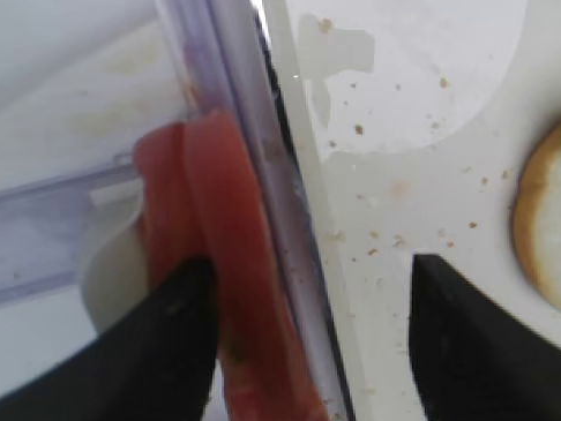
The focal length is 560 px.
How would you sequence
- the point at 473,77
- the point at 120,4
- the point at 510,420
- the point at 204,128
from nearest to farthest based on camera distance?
the point at 510,420 < the point at 204,128 < the point at 120,4 < the point at 473,77

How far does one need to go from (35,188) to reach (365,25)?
104 mm

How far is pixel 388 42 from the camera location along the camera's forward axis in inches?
6.14

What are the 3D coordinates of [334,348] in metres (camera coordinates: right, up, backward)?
(0.019, -0.049, -0.206)

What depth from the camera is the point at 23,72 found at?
0.149 metres

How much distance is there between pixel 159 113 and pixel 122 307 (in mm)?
61

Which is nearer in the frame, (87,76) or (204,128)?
(204,128)

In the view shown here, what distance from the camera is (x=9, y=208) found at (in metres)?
0.166

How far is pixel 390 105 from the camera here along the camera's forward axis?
0.541 feet

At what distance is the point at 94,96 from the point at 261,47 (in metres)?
0.047

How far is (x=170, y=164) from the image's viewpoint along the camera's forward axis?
0.120 m

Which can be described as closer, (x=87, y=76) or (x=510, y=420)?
(x=510, y=420)

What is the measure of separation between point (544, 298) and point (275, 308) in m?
0.119

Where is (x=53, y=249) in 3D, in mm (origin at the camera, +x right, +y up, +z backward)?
(-67, -11, -174)

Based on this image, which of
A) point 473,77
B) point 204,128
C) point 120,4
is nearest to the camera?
point 204,128

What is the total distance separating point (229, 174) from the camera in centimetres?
11.6

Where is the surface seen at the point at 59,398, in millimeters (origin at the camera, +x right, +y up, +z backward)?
(-26, -22, -71)

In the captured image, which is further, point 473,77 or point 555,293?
point 555,293

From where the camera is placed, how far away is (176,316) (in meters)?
0.094

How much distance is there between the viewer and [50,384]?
7.5 cm

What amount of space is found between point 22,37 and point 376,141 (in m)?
0.101

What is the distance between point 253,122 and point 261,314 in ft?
0.212

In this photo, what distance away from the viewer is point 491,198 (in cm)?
18.5
